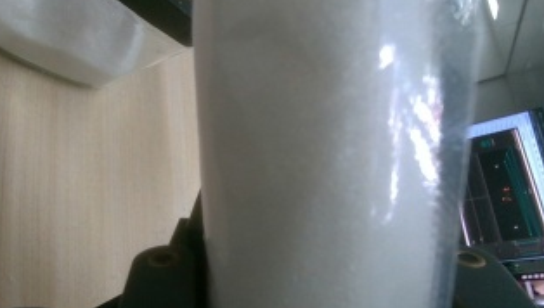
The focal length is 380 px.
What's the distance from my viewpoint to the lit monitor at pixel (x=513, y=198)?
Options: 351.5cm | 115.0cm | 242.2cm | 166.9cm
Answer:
242.2cm
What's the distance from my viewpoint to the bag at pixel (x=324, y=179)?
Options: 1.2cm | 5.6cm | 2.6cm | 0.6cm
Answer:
5.6cm
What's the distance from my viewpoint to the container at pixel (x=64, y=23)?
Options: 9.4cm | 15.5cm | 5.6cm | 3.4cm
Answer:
15.5cm
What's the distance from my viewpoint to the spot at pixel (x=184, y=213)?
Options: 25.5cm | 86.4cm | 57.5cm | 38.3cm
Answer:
25.5cm
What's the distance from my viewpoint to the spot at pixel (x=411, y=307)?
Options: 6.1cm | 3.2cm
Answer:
6.1cm
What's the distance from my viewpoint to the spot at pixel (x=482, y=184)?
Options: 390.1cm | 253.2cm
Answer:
253.2cm
